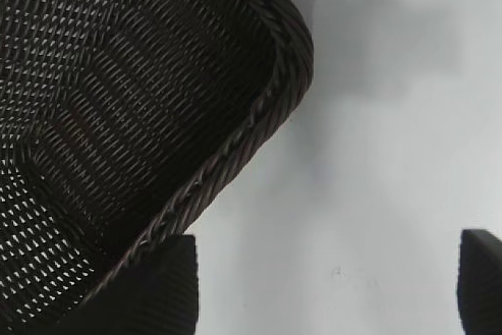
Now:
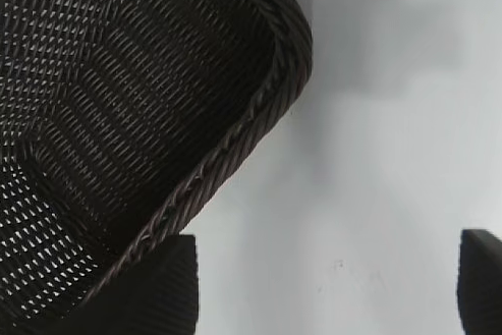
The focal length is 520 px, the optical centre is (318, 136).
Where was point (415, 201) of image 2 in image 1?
[413, 207]
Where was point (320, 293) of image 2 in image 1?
[317, 299]
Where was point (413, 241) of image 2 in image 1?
[411, 247]
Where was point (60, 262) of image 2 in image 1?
[57, 266]
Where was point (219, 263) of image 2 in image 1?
[216, 268]
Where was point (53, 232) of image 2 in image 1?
[50, 236]
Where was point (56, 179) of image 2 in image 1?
[54, 183]
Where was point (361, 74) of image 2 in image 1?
[361, 81]
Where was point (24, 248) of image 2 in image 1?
[21, 252]
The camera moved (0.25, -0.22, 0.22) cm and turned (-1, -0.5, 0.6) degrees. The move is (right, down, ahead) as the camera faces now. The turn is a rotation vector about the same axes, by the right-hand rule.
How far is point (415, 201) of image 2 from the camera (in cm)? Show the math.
In image 1: (413, 207)
Lens distortion: small
Without the rotation = (413, 207) rotated by (1, 0.5, -0.6) degrees = (418, 197)
Disparity in y = 197 - 201 = -4 px, too small to triangulate
Estimated depth ≈ 30.1 cm
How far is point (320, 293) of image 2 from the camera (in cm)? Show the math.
In image 1: (317, 299)
Lens distortion: small
Without the rotation = (317, 299) rotated by (1, 0.5, -0.6) degrees = (323, 289)
Disparity in y = 289 - 293 = -4 px, too small to triangulate
Estimated depth ≈ 32.4 cm
